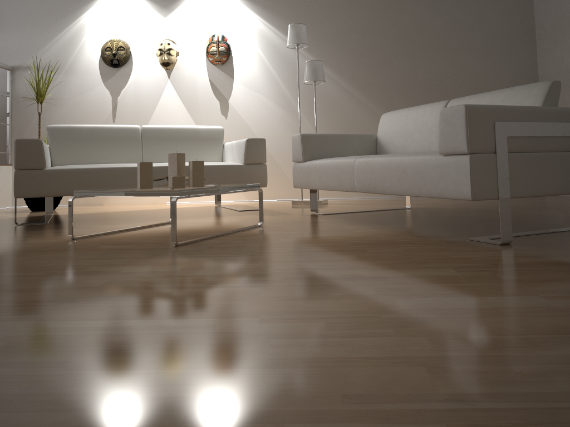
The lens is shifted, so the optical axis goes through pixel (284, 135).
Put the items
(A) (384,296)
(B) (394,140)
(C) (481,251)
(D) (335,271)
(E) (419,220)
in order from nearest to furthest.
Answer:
(A) (384,296), (D) (335,271), (C) (481,251), (E) (419,220), (B) (394,140)

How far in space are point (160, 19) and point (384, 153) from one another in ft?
9.69

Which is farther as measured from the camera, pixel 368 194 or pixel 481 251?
pixel 368 194

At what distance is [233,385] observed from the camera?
0.77m

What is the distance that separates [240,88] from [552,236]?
348 cm

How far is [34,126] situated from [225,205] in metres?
2.34

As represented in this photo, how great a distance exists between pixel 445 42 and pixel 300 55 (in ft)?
4.94

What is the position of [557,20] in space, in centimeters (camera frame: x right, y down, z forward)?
(256, -108, 458)

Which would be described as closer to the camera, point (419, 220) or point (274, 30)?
point (419, 220)

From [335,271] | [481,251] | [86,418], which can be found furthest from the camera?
[481,251]

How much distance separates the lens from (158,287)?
1429mm

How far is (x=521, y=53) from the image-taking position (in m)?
5.00

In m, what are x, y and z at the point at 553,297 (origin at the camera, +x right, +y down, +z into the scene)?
(0.66, 0.40, 1.21)

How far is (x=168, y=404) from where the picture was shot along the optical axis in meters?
0.71

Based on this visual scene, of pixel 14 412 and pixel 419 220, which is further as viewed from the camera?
pixel 419 220

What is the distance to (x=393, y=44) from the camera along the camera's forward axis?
505 cm

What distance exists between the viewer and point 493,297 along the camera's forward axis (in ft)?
4.01

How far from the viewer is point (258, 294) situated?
1311 mm

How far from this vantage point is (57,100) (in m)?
5.15

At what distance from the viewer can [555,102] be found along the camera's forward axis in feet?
7.85

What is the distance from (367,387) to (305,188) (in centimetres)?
262

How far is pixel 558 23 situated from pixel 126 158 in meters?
4.10

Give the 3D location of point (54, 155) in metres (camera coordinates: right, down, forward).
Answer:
(-1.81, 0.16, 3.83)
